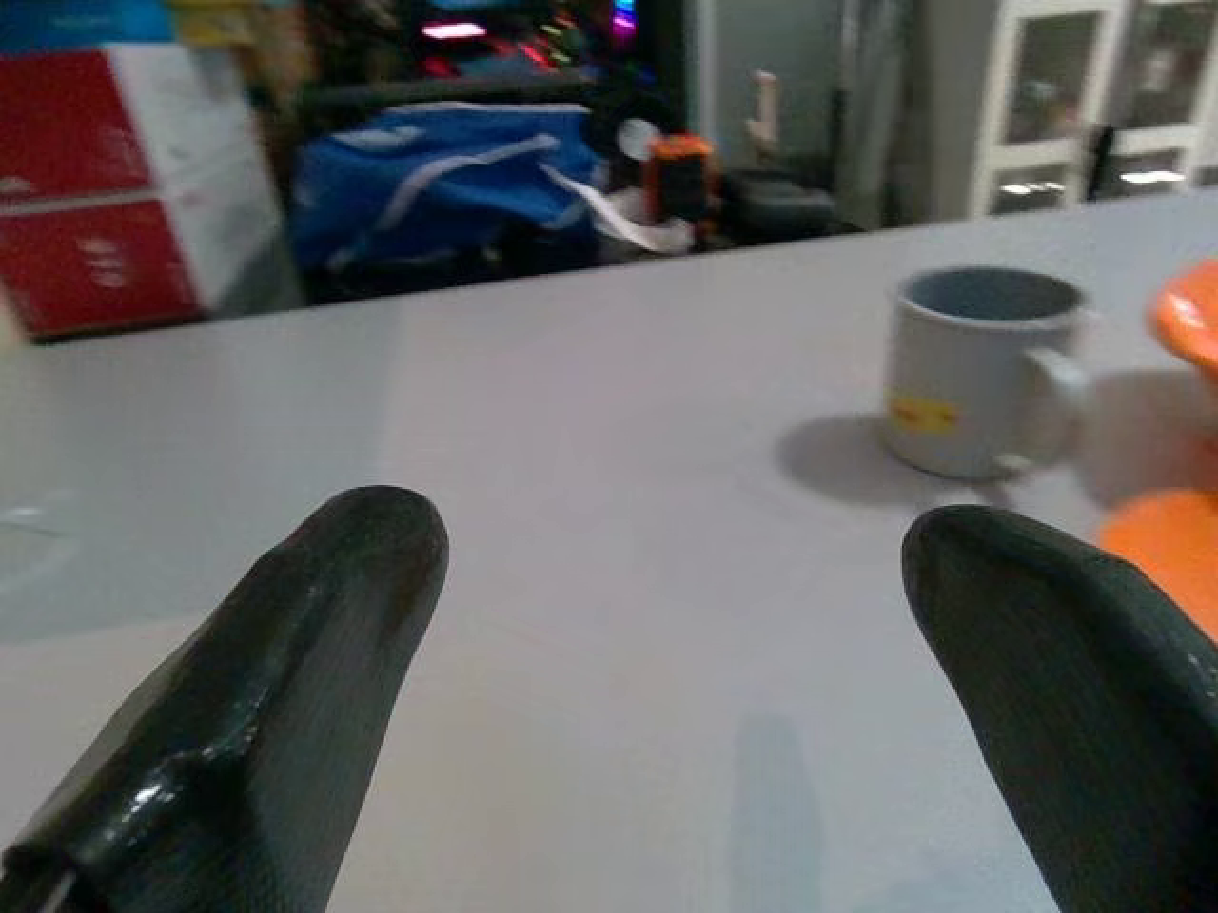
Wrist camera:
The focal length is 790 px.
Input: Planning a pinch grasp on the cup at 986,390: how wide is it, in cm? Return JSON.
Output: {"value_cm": 8.2}
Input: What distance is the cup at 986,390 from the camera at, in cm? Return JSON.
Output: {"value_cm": 33.1}
